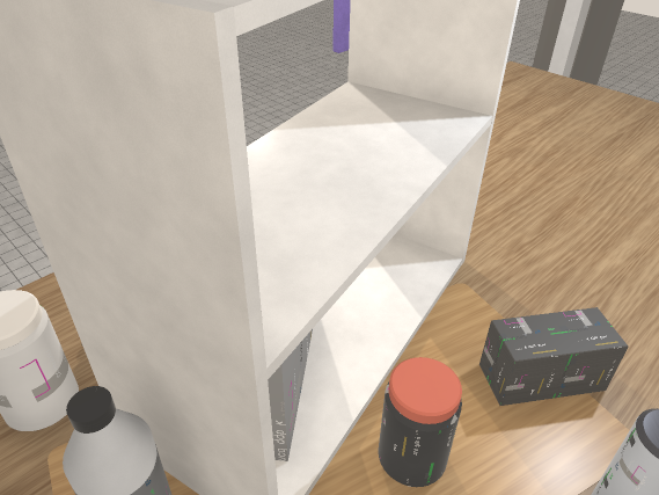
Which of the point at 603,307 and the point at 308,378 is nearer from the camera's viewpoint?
the point at 308,378

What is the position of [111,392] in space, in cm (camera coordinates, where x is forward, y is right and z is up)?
(50.0, -20.1, -13.3)

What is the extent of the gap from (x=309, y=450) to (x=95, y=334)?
0.783ft

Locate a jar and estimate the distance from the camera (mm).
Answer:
[17, 358], 505 mm

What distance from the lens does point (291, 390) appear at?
0.517 metres

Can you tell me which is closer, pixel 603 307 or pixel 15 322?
pixel 15 322

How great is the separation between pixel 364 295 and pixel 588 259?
34.9cm

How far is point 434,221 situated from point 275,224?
1.190 ft

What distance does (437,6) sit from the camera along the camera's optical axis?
2.015 ft

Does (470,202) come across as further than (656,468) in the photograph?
Yes

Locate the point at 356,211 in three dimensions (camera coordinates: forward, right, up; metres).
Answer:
(0.489, 0.024, 0.032)

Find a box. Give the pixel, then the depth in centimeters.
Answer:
[550,355], 56.3 centimeters

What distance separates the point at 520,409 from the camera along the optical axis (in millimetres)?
600

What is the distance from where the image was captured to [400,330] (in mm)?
673

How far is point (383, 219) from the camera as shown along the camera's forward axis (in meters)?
0.479

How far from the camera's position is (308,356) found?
64.0 centimetres

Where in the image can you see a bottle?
(114,461)

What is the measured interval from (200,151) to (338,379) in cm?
41.7

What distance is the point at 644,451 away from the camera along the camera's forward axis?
0.426m

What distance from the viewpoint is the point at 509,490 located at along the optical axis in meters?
0.528
